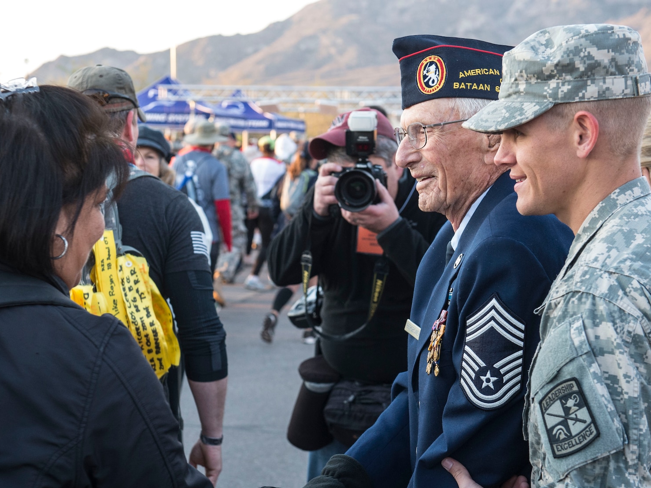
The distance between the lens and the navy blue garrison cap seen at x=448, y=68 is 1.88 m.
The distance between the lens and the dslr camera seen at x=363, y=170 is 2.34 m.
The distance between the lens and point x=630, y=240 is 1.45 m.
